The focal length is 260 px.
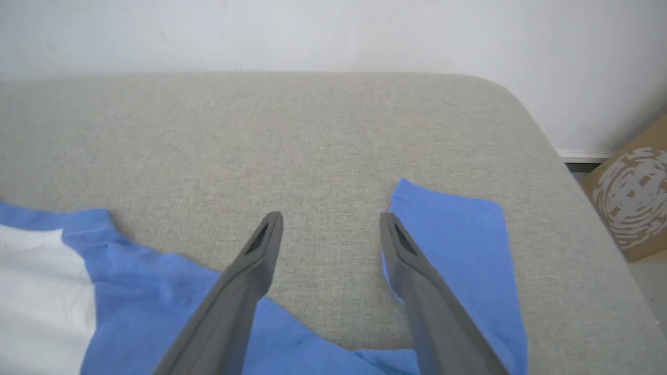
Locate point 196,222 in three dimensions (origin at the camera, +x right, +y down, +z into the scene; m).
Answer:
(-0.110, 0.029, 0.208)

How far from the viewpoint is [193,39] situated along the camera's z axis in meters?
0.451

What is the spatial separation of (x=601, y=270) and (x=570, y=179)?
103 mm

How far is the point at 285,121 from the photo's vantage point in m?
0.287

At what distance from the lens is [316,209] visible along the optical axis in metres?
0.218

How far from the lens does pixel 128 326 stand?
155mm

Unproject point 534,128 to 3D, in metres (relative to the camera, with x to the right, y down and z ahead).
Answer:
(0.258, -0.074, 0.320)

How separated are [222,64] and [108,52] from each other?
21.4cm

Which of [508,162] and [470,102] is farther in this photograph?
[470,102]

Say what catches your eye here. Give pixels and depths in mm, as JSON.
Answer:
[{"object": "cuff", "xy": [454, 234], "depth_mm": 208}]

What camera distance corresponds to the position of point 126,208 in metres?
0.213

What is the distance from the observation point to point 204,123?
282mm

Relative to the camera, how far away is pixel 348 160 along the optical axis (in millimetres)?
254

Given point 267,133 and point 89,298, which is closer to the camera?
point 89,298

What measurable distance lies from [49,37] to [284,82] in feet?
1.580

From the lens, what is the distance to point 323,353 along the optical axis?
156 millimetres

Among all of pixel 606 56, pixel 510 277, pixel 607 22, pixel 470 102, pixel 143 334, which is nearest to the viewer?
pixel 143 334

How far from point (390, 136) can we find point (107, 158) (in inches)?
11.25
